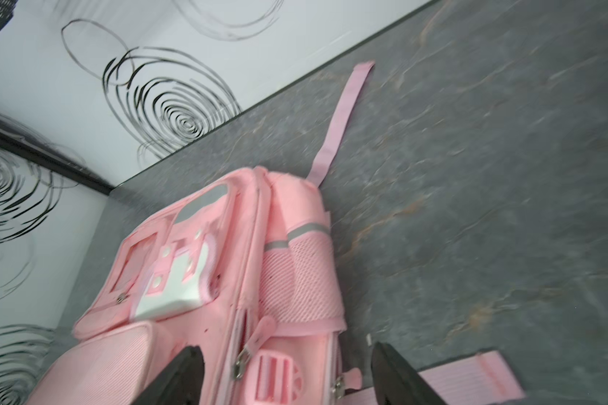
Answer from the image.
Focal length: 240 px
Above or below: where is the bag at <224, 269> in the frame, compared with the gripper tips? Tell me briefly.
The bag at <224, 269> appears above the gripper tips in the frame.

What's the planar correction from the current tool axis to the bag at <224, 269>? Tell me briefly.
Move the gripper 5.3 centimeters left and 5.2 centimeters down.

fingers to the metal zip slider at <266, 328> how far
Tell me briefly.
8.9 centimeters away.

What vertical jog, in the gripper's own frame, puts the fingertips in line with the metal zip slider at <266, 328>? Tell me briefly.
You'd move 6.1 centimeters down.

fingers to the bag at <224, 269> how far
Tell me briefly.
13.9 centimeters away.

